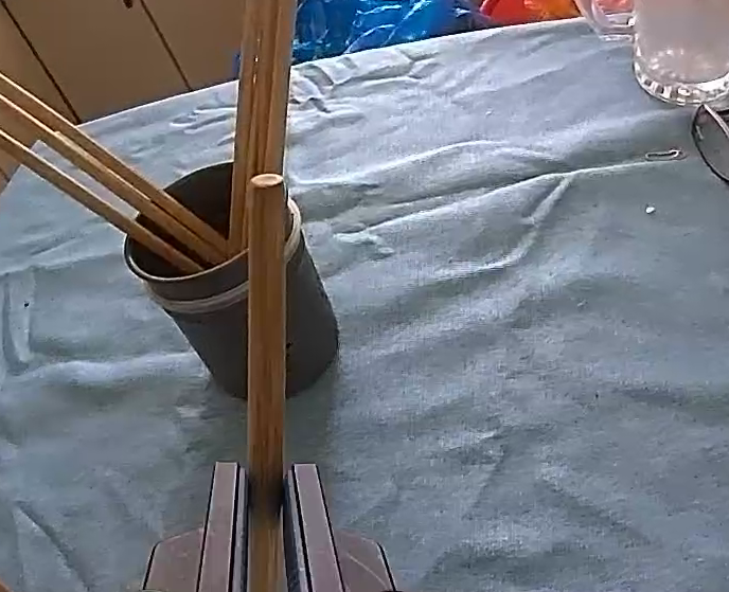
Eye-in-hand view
<question>Checking: how far is point x=377, y=335 from my camera right now (meters)? Leave out the unit.</question>
<answer>0.351</answer>
<question>Which is the closer of the two, point x=102, y=480 or point x=351, y=282?</question>
<answer>point x=102, y=480</answer>
<question>Guess how far point x=637, y=302 is from the lens. (Unit: meters) Leave out the unit.</question>
<answer>0.322</answer>
<question>Say the depth of point x=594, y=109. (Unit: meters) Leave out the unit.</question>
<answer>0.433</answer>
